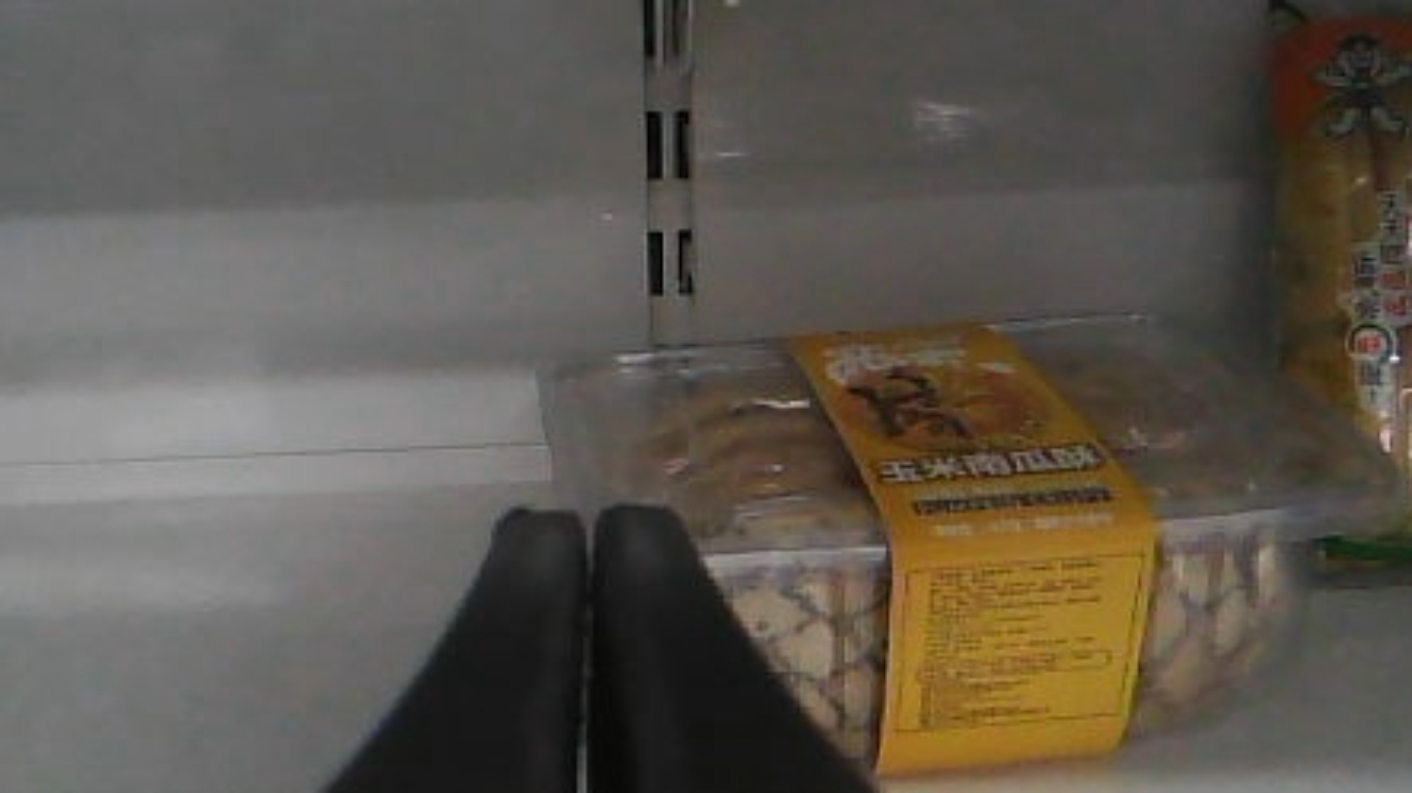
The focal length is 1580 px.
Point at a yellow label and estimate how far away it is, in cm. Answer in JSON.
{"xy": [1021, 533], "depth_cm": 42.6}
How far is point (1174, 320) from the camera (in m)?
0.571
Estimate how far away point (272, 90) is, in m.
0.612
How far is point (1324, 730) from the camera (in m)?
0.479
